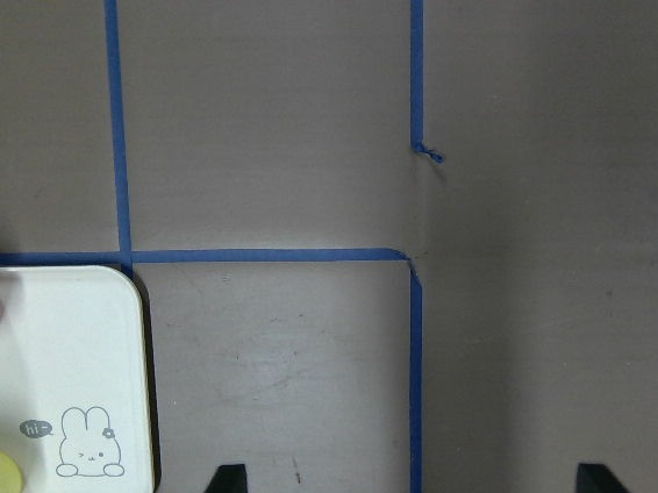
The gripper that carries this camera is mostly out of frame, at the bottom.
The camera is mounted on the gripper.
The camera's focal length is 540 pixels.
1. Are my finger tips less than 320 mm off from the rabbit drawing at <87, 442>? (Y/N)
N
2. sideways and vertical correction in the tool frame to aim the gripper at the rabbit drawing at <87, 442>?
left by 263 mm, down by 116 mm
